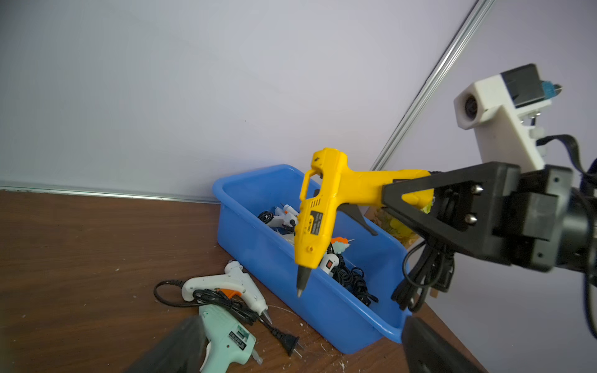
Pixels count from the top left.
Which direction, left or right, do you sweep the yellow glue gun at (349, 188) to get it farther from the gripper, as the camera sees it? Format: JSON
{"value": "right"}
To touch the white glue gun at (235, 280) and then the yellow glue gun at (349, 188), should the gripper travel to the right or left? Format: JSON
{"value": "right"}
